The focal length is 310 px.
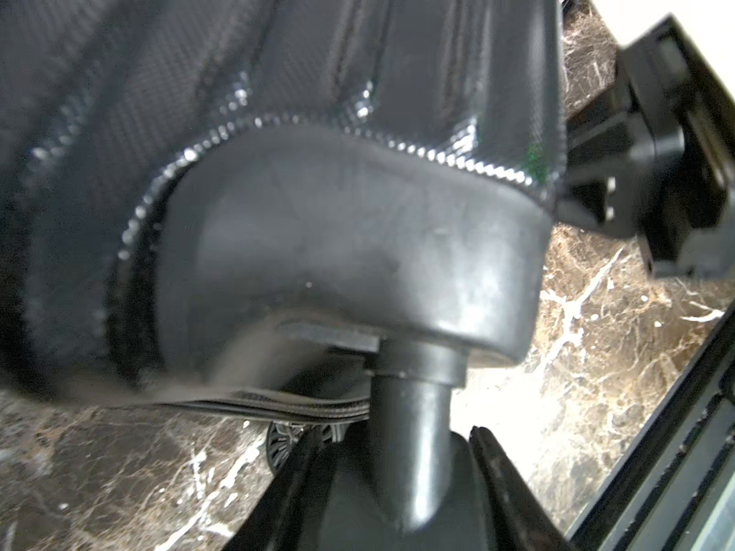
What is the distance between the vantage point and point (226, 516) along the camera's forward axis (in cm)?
22.4

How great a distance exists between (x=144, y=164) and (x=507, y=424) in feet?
0.966

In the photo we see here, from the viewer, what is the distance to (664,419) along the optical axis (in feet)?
0.912

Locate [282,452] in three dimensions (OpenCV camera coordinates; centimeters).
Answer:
(-6.1, 12.1, 23.4)

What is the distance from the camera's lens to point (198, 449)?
0.232 metres

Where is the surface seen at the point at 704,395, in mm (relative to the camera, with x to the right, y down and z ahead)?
(340, 114, 288)

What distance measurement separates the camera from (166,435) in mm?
233

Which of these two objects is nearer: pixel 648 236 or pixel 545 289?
pixel 648 236

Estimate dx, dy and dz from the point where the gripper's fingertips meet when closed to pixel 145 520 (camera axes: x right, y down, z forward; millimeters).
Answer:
(-153, 104, 123)

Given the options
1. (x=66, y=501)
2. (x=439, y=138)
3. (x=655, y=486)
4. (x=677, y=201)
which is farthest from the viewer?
(x=655, y=486)

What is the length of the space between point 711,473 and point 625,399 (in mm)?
101

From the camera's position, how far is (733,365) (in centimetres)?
29.9

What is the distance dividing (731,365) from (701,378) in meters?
0.044

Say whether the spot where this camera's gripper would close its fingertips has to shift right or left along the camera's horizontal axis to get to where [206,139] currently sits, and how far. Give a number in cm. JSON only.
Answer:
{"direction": "left", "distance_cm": 3.2}

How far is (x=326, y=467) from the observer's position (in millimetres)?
68

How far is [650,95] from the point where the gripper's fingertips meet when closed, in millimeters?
161

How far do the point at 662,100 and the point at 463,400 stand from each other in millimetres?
224

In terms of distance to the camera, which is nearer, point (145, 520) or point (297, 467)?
point (297, 467)

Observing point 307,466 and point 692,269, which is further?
point 692,269

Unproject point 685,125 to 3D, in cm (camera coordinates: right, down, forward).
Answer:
(12.3, -5.4, 10.9)

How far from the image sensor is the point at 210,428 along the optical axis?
23.6cm

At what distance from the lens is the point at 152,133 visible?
0.162ft

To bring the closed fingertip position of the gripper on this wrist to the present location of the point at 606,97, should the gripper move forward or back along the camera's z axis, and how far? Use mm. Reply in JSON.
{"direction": "forward", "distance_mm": 34}

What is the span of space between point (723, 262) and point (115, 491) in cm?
36.0

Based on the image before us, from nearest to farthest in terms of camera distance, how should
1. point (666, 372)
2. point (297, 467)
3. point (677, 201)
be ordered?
point (297, 467) → point (677, 201) → point (666, 372)

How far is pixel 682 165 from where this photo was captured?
0.111 m

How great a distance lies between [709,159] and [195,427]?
0.315m
